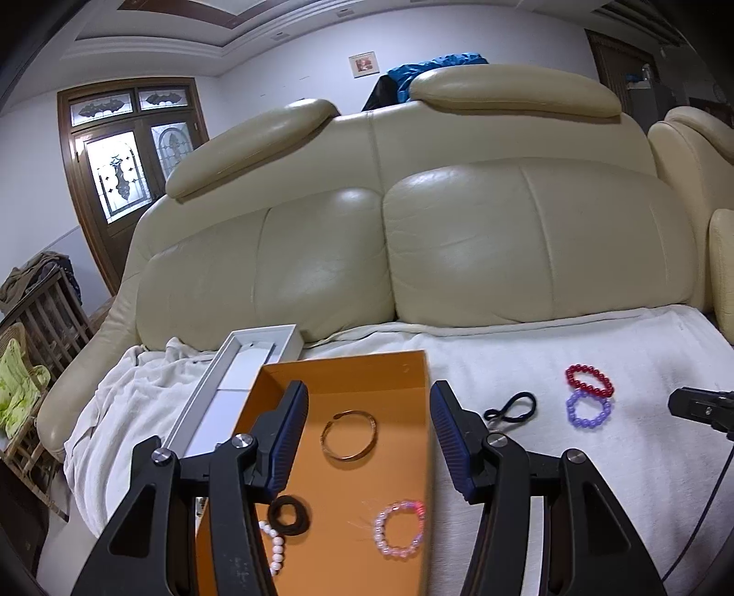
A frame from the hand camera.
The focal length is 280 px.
Q: What is the distance between the camera and pixel column 347, row 80?
Options: 102.0 in | 165.5 in | 268.7 in
A: 102.0 in
Q: how much farther is pixel column 332, row 76 compared to pixel column 514, row 395
Options: 91.7 in | 128.8 in
A: 91.7 in
Q: Is pixel column 565, row 273 in excess of 30 in from the lens?
Options: Yes | No
A: No
Q: Find the depth of pixel column 397, row 156.
Options: 19.4 in | 12.8 in
A: 19.4 in
Q: Work out how far pixel column 397, row 156 is from pixel column 574, row 199.
Options: 3.4 in | 1.7 in | 6.7 in | 13.4 in
A: 13.4 in
Q: Of pixel column 574, row 199 and pixel column 316, row 76, is the latter farther from the camera?
Options: No | Yes
A: Yes
Q: how far between pixel column 565, row 273 and pixel column 514, row 395
Options: 26.2 in | 8.0 in | 14.5 in
A: 8.0 in
